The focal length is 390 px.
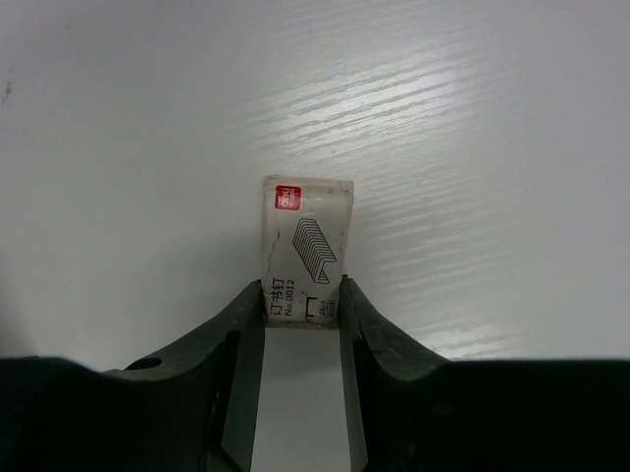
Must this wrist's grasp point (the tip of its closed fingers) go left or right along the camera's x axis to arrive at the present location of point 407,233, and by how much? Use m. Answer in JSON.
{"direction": "right", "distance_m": 0.040}

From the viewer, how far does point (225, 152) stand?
0.15 meters

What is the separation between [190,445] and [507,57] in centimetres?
15.8

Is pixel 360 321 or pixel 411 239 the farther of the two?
pixel 411 239

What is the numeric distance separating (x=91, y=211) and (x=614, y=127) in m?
0.20

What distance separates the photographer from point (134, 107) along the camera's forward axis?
14.8cm

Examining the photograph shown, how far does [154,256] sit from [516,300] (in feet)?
0.47

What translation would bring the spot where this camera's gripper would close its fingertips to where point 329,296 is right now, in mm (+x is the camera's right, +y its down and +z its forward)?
(10, 2, -8)

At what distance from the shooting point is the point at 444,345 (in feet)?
0.51

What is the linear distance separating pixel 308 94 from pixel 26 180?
11.7 centimetres

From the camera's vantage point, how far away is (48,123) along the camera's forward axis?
0.492ft

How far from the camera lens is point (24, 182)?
6.01 inches

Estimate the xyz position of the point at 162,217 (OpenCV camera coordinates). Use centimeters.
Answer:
(-6.1, -0.8, 15.3)

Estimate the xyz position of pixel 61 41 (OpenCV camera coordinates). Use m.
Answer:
(-0.097, -0.075, 0.147)

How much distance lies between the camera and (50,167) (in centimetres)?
15.2

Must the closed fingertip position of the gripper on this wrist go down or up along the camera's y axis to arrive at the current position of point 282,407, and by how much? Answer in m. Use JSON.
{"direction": "down", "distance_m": 0.051}

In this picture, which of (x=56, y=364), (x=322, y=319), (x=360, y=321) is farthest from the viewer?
(x=322, y=319)

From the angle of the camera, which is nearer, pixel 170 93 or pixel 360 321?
pixel 360 321

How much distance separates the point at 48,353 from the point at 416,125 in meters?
0.17

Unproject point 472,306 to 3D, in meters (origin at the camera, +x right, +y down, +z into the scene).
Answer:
(0.061, 0.027, 0.153)

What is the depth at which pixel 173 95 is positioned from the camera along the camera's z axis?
5.80 inches

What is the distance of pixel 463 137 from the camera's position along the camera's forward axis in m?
0.15

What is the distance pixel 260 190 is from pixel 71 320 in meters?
0.10

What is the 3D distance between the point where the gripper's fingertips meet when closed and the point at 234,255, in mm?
30

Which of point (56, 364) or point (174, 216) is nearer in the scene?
point (56, 364)

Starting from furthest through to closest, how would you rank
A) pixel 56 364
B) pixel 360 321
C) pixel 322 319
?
pixel 322 319
pixel 360 321
pixel 56 364

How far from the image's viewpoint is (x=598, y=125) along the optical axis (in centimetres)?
14.5
